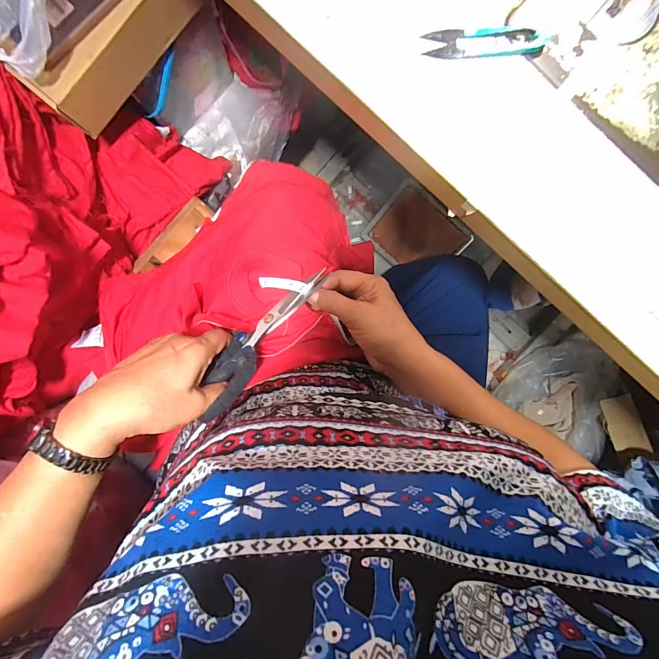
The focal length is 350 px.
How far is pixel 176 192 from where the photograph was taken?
56.4 centimetres

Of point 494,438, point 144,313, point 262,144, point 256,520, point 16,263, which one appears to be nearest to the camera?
point 256,520

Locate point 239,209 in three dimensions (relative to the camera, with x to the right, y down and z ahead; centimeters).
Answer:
(-12.2, -16.3, 47.7)

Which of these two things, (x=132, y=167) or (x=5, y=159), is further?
(x=132, y=167)

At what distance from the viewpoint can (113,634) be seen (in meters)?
0.133

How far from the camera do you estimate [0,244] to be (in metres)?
0.335

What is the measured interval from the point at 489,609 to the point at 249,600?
0.117 meters

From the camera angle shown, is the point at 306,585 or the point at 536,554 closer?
the point at 306,585

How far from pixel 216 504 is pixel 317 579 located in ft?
0.198

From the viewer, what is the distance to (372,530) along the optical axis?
0.158 meters

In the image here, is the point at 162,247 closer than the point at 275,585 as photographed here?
No

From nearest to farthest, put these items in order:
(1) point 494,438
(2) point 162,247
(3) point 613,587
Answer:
1. (3) point 613,587
2. (1) point 494,438
3. (2) point 162,247

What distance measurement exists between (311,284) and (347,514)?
0.708 feet

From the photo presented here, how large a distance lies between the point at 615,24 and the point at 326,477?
42.3cm

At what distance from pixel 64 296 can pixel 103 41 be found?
30.2cm

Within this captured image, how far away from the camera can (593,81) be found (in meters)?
0.294

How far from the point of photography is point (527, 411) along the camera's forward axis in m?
0.959

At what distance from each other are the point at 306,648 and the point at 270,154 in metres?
0.696

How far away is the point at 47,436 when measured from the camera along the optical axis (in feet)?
0.781

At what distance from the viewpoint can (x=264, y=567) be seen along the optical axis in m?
0.145

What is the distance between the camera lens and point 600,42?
0.293 metres

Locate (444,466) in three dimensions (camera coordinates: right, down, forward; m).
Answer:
(0.065, 0.077, 0.197)

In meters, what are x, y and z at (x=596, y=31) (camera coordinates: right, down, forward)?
(0.222, -0.248, 0.292)
